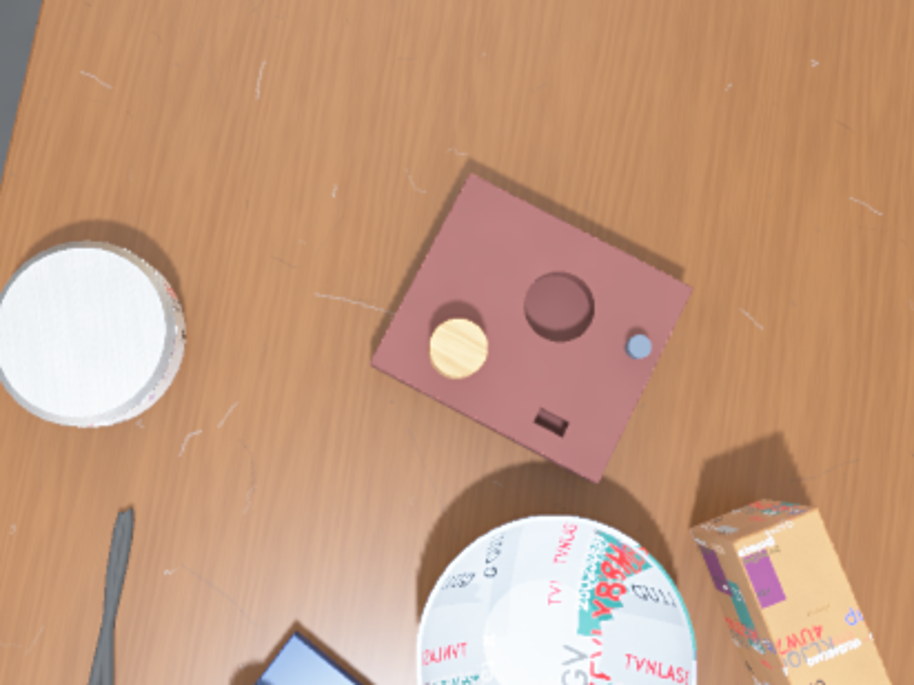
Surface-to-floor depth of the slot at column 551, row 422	1.2cm
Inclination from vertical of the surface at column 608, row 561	34°
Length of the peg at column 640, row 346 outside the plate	1.0cm
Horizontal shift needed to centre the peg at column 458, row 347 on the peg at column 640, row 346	8.3cm
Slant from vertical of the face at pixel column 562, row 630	90°
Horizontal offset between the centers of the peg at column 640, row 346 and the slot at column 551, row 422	5.2cm
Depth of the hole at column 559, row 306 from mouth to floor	1.6cm
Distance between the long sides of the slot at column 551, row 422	0.8cm
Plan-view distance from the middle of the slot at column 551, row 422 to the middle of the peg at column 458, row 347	5.4cm
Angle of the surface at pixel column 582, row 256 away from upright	90°
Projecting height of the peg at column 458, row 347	2.3cm
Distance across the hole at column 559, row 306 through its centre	3.3cm
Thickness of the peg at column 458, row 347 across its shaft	2.6cm
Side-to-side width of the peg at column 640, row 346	1.0cm
